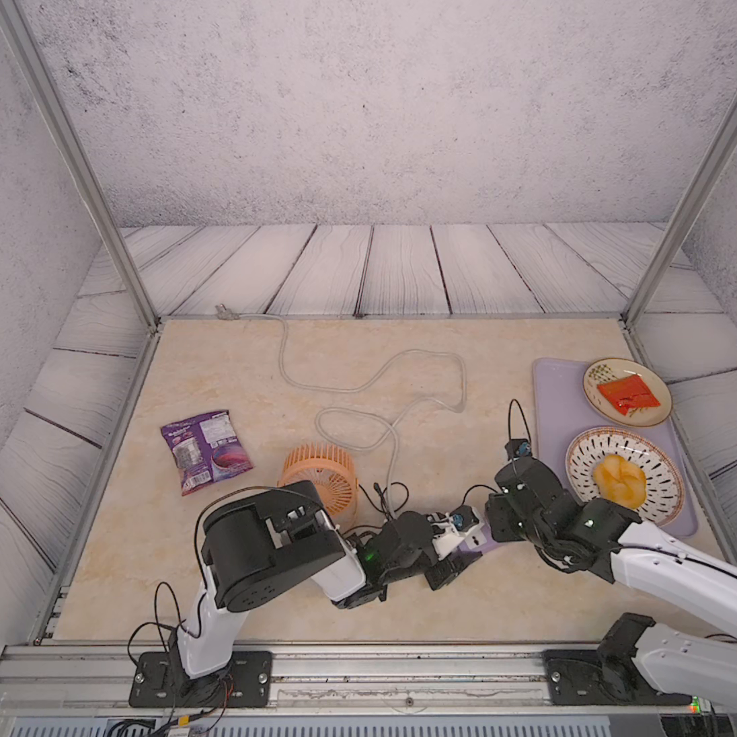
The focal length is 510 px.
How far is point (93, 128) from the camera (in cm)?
92.2
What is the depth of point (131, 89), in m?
0.876
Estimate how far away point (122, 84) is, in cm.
86.5
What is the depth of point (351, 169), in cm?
98.9
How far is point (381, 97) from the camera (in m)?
0.890
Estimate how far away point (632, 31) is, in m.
0.811
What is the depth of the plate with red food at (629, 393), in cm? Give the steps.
Opposite edges: (586, 393), (672, 393)
Physical size ≈ 17.1 cm
Apparent size = 672 - 586 = 86 px
Depth = focal length * physical size / apparent size = 510 * 17.1 / 86 = 101.4 cm
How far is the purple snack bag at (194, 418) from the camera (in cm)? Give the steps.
Opposite edges: (160, 426), (227, 409)
Physical size ≈ 13.3 cm
Apparent size = sqrt((227 - 160)^2 + (426 - 409)^2) = 69 px
Depth = focal length * physical size / apparent size = 510 * 13.3 / 69 = 98.3 cm
